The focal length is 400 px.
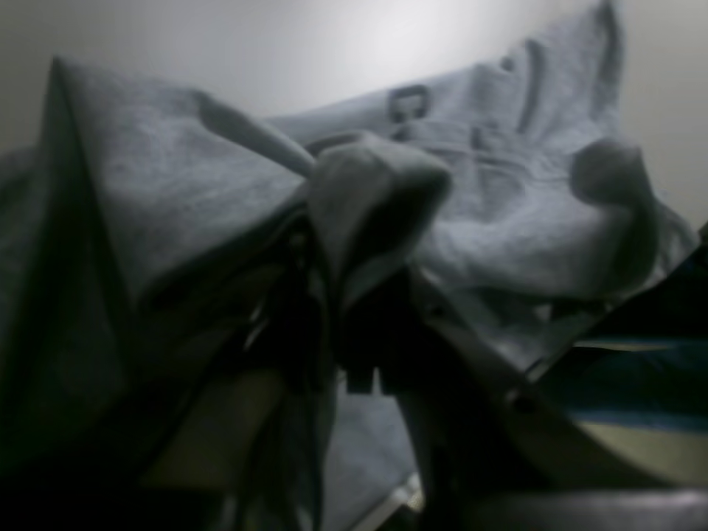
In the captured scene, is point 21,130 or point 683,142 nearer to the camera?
point 21,130

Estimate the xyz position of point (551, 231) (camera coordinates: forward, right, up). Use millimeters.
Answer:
(230, 112, 19)

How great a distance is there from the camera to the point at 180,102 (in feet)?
0.533

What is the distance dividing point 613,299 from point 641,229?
0.046 m

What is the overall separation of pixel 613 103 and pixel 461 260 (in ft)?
0.672

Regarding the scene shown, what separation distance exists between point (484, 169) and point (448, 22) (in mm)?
98

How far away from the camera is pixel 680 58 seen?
35.2cm

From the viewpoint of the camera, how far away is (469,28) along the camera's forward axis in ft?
0.845

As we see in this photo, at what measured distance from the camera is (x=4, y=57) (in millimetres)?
158

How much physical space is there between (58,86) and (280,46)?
10.2 centimetres

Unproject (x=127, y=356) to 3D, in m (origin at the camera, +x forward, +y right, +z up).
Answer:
(0.145, -0.084, -0.034)

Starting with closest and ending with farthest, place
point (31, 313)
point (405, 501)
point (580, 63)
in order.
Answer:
point (31, 313) < point (405, 501) < point (580, 63)

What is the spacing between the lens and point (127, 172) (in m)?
0.143

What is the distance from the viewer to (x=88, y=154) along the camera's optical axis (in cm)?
14.4

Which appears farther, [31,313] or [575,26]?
[575,26]

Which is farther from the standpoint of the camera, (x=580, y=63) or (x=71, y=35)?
(x=580, y=63)

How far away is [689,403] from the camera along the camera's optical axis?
0.668 m

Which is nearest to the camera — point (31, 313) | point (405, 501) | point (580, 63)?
point (31, 313)

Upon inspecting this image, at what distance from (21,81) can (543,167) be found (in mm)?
277

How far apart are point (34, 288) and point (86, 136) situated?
2.30 inches

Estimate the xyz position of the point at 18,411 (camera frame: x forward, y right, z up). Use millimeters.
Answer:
(136, -118, -52)

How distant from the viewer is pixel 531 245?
0.223 metres

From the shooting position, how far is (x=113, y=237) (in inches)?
5.55
